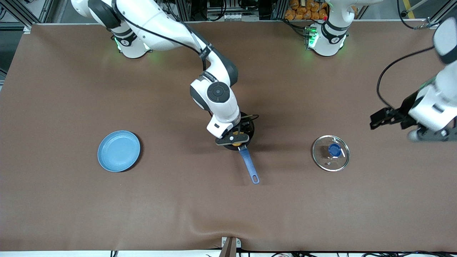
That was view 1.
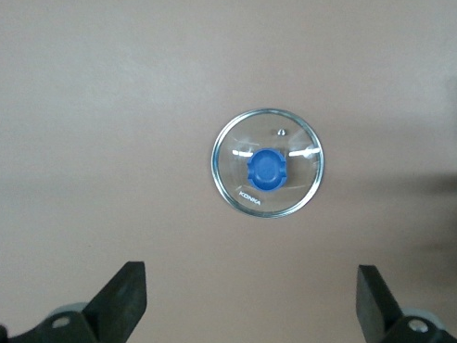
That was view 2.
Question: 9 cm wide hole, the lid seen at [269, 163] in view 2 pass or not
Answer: no

